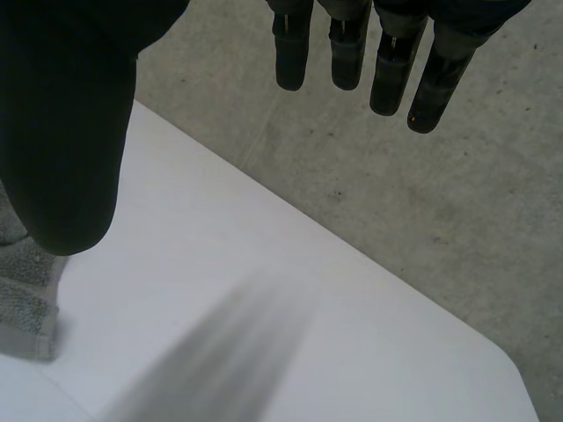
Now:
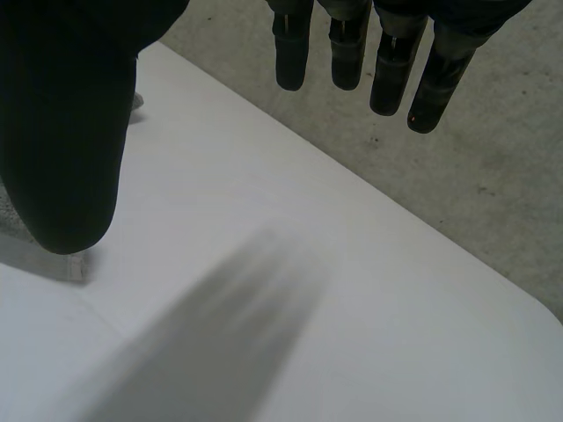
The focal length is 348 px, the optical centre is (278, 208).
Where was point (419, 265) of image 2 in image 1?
[380, 316]
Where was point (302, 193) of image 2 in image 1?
[268, 249]
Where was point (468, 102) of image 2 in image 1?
[419, 161]
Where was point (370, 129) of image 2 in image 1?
[333, 184]
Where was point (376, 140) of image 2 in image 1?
[339, 193]
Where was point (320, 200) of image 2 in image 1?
[286, 255]
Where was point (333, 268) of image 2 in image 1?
[297, 325]
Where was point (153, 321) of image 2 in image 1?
[120, 393]
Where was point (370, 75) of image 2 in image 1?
[332, 135]
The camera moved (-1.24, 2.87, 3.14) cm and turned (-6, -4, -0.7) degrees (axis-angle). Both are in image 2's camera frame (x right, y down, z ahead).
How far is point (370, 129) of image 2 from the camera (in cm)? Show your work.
Match in image 1: (333, 184)
Lens distortion: small
Corrected for the turn = (333, 184) rotated by (6, 4, 0.7) degrees = (360, 147)
Disparity in y = 147 − 129 = 18 px
Pixels from centre = 147 − 208 = -61 px
Depth = (focal length × move down − pixels from centre × move ahead) / disparity = (348 × 2.87 − (-61) × 3.14) / 18 = (998.76 − (-191.54)) / 18 = 1190.3 / 18 = 66.1 cm
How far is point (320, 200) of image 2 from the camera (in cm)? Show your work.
Match in image 1: (286, 255)
Lens distortion: small
Corrected for the turn = (286, 255) rotated by (6, 4, 0.7) degrees = (310, 219)
Disparity in y = 219 − 200 = 19 px
Pixels from centre = 219 − 208 = 11 px
Depth = (focal length × move down − pixels from centre × move ahead) / disparity = (348 × 2.87 − 11 × 3.14) / 19 = (998.76 − 34.54) / 19 = 964.22 / 19 = 50.7 cm
